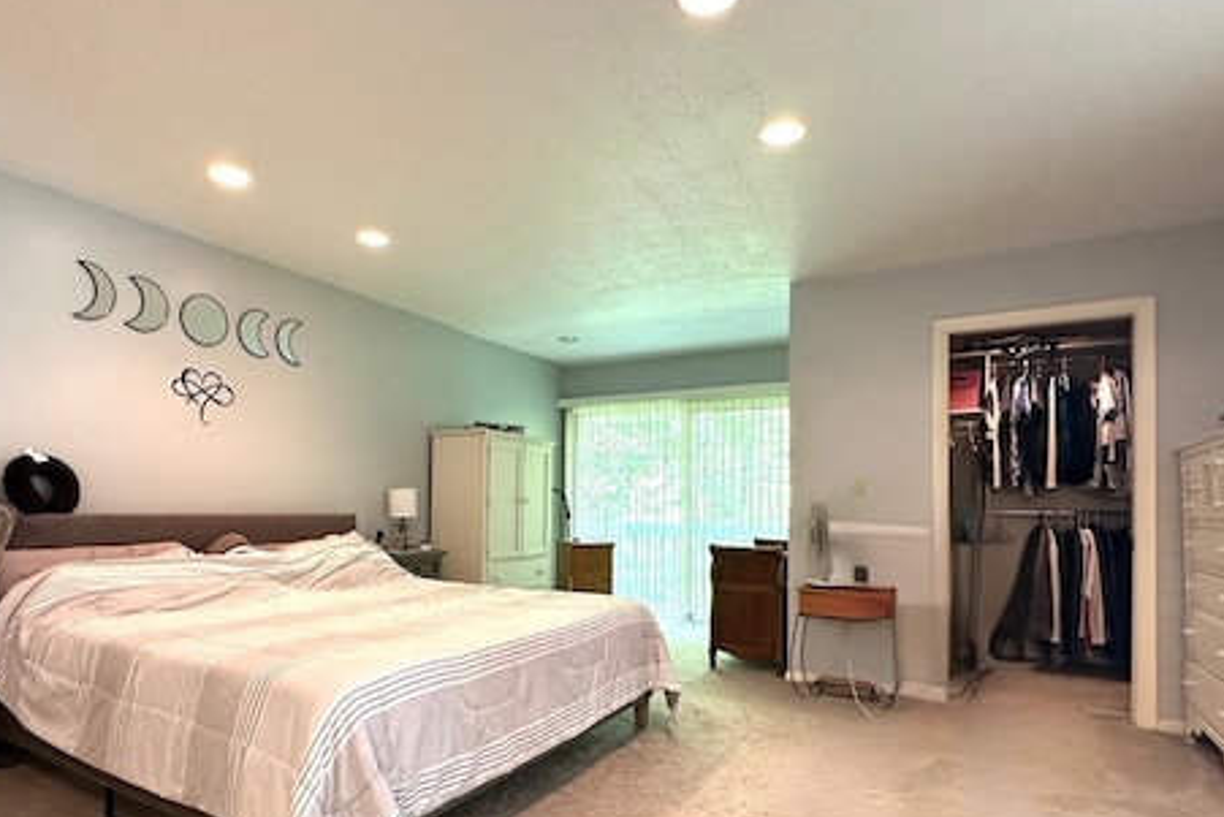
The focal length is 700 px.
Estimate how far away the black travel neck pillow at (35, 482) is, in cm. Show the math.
Opposite edges: (0, 482), (80, 482)
True size ≈ 37.2 cm
Size in pixels = 80 - 0 = 80 px
Distance from the camera = focal length * true size / size in pixels = 700 * 37.2 / 80 = 325.5 cm
